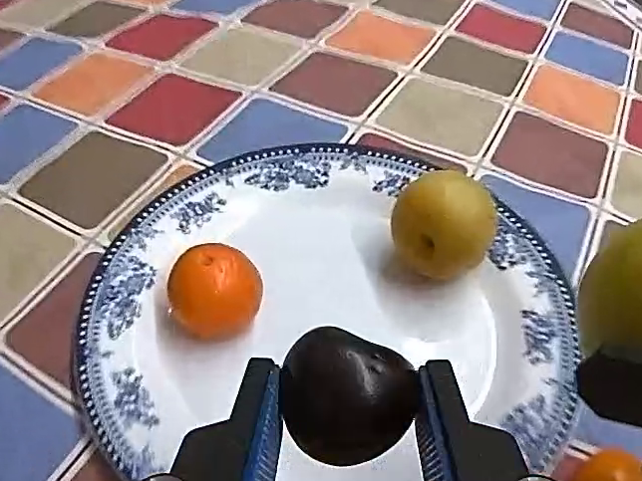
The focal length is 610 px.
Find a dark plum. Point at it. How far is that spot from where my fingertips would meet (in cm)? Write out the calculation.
Where the fingertips would meet: pixel (347, 382), depth: about 13.1 cm
Dark plum: pixel (348, 409), depth: about 10.9 cm
Forward = object depth - fingertip depth = 10.9 - 13.1 = -2.2 cm
Right of the fingertips: about 0.0 cm
Down from the fingertips: about 0.0 cm
Distance = sqrt(forward^2 + right^2 + down^2) = sqrt((-2.2)^2 + 0.0^2 + 0.0^2) = 2.2 cm
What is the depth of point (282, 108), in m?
0.381
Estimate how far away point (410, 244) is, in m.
0.269
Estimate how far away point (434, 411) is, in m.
0.104
